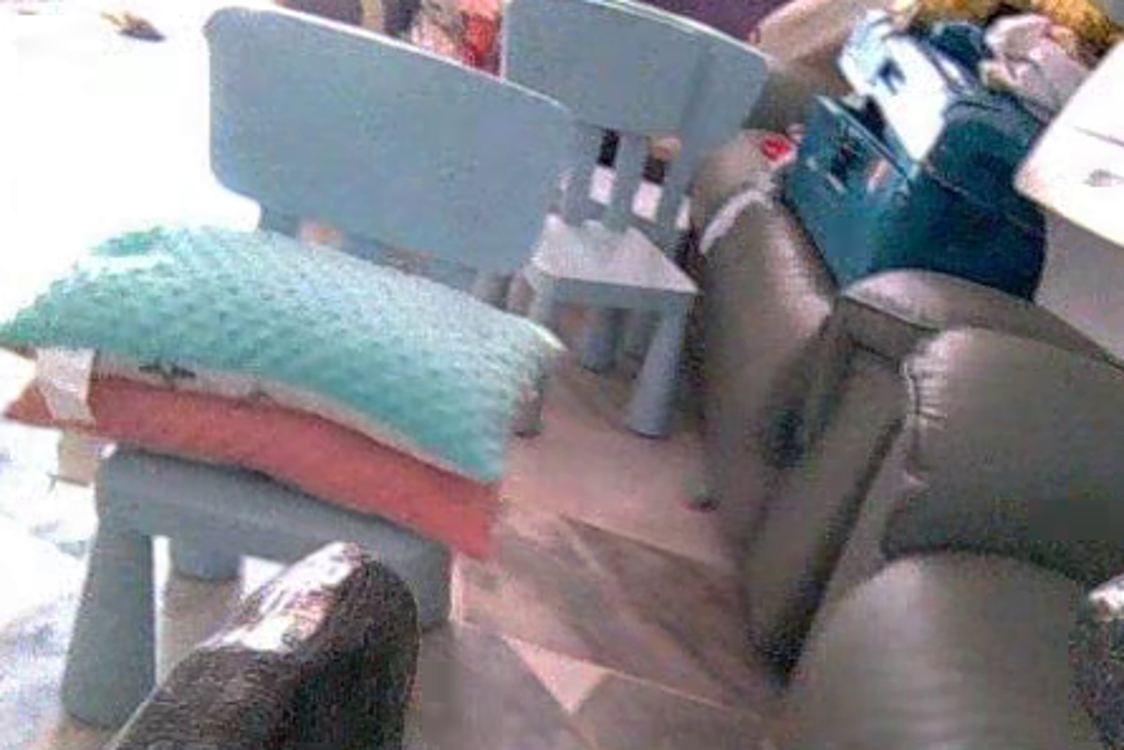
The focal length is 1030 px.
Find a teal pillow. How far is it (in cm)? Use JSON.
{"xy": [415, 357], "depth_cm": 90.8}
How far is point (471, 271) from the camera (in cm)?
110.5
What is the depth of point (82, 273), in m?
0.90
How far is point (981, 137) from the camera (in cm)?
121.3
